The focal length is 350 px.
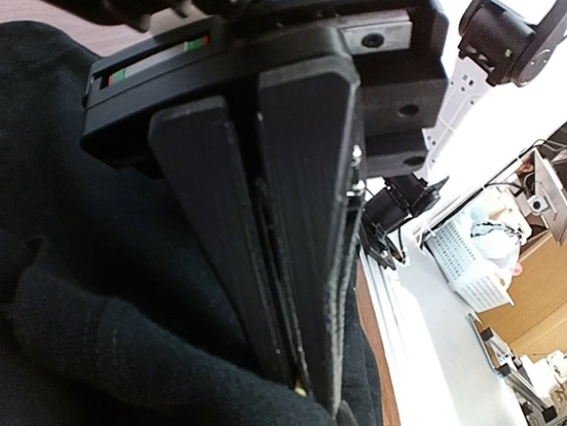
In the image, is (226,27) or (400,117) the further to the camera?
(400,117)

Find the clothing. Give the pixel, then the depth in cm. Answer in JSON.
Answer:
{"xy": [88, 371], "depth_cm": 5.4}

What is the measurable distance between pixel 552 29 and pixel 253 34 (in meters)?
0.33

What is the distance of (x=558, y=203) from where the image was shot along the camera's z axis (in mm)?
657

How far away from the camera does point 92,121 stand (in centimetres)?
7.9

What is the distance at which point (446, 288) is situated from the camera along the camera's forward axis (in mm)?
715

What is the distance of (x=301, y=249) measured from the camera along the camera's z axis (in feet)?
0.23

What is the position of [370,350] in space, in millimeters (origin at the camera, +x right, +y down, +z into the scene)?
(70, 111, 259)

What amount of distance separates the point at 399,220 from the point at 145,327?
0.52m

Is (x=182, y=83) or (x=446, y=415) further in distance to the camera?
(x=446, y=415)

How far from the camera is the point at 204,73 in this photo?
7.1cm

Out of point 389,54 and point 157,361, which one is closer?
point 157,361

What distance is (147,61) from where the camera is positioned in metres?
0.08

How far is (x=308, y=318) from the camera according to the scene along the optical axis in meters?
0.07

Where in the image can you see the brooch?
(301, 390)

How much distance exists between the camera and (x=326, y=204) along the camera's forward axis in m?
0.07

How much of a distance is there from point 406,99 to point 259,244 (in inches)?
2.38

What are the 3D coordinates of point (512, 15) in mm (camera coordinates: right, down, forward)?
(226, -205, 259)
